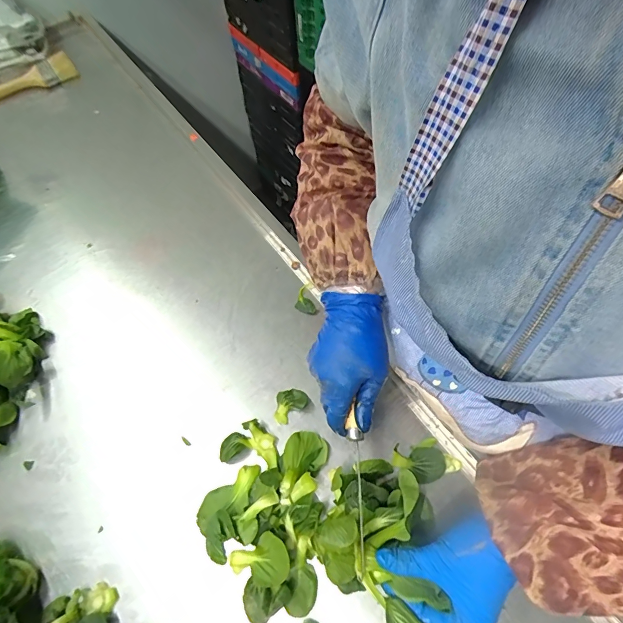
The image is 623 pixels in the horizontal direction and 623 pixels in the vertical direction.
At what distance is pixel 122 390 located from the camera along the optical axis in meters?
0.480

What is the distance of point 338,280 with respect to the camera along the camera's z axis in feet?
1.222

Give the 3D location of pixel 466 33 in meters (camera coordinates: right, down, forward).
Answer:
(0.070, -0.126, 0.173)

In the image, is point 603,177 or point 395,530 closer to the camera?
point 603,177

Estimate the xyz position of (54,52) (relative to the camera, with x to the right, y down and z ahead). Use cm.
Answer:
(-57.2, -57.8, 85.6)

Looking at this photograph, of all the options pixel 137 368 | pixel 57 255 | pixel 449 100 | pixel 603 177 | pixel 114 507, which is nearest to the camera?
pixel 603 177

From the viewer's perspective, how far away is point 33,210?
0.755m

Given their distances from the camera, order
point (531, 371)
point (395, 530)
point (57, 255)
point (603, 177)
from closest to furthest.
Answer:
point (603, 177)
point (531, 371)
point (395, 530)
point (57, 255)

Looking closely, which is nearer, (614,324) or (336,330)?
(614,324)

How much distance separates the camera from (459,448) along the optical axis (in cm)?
41.9

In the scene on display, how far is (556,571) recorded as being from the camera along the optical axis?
0.272 meters

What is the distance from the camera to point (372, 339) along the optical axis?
0.359m

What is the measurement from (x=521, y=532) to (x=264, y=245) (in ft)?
1.497

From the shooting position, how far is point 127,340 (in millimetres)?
518

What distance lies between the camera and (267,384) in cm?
47.2

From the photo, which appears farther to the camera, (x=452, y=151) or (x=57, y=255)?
(x=57, y=255)

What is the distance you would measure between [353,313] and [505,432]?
164mm

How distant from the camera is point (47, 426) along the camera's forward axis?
1.518 ft

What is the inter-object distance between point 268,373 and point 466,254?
32.3 cm

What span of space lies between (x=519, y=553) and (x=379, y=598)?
0.125 metres

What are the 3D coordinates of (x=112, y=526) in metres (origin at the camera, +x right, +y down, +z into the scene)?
(-0.206, 0.223, 0.399)

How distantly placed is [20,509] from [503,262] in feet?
1.703

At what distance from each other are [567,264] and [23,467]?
54.8 centimetres
